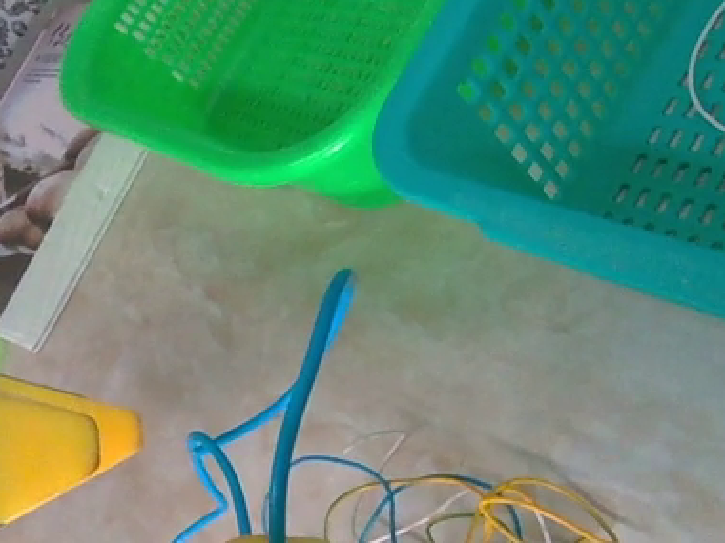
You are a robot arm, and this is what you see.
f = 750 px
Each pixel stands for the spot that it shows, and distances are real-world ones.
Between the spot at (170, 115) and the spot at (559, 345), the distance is 11.8 inches.
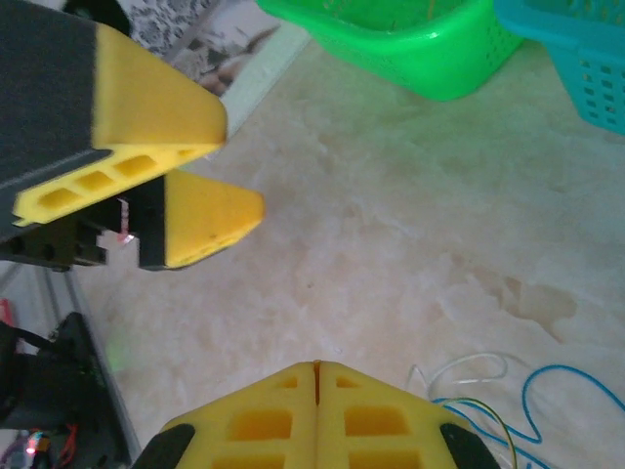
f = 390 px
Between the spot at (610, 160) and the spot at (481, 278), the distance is 4.2 inches.
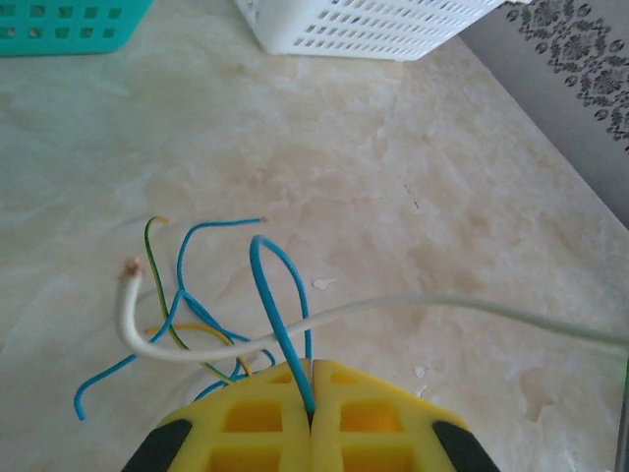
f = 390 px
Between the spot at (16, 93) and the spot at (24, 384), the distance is 5.0 inches.
